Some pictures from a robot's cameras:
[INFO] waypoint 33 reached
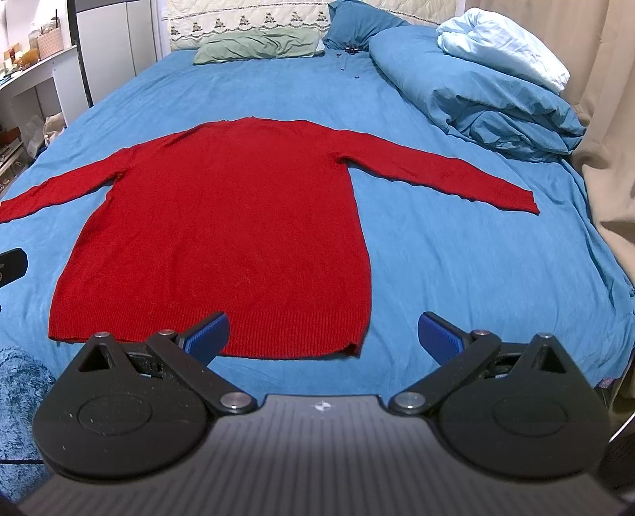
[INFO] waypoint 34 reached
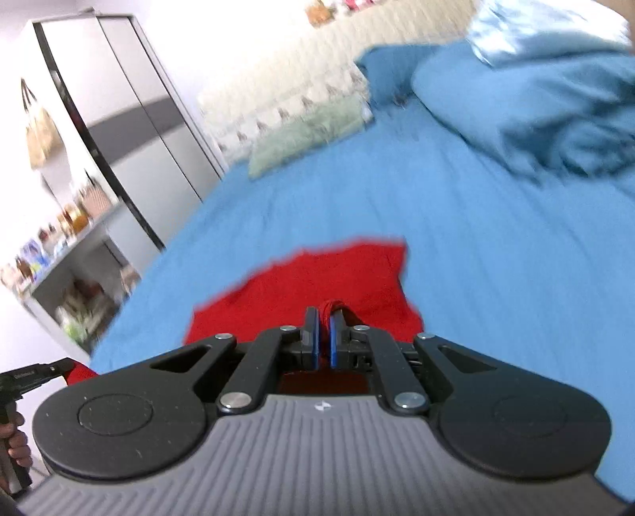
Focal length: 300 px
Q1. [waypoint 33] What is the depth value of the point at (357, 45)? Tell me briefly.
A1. Estimated at 129.0 cm.

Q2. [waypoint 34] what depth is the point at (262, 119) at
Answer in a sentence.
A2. It's about 155.9 cm away.

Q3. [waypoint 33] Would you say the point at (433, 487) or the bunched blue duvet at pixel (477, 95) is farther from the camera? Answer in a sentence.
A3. The bunched blue duvet at pixel (477, 95) is further away.

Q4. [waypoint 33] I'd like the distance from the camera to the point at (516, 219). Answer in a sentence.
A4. I'd say 44.2 cm.

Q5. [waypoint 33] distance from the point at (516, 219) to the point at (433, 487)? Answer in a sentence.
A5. It comes to 53.1 cm.

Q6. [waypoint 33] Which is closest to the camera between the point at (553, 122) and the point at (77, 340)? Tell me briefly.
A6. The point at (77, 340).

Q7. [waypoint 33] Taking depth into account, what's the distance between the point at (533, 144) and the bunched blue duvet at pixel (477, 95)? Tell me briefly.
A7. ~20.2 cm

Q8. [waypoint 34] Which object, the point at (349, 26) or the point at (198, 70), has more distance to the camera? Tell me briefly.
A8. Probably the point at (198, 70).

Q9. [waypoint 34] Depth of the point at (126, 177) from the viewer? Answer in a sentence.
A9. It's roughly 125.4 cm from the lens.

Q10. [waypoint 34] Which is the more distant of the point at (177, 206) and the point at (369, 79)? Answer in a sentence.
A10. The point at (177, 206) is the more distant one.

